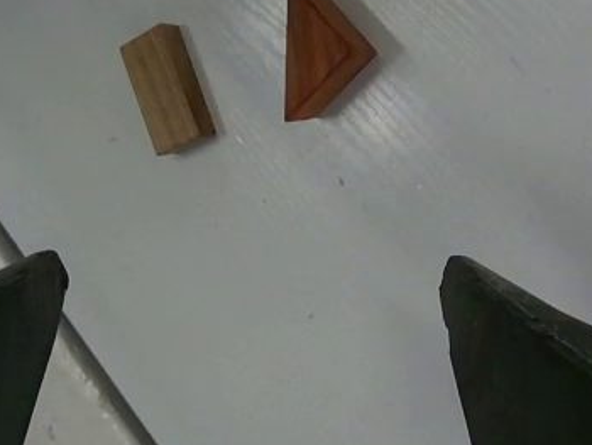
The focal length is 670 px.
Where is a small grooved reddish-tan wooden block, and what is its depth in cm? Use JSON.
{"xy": [164, 80], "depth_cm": 32.8}
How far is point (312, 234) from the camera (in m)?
0.32
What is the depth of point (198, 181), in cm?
34.4
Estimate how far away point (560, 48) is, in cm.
25.2
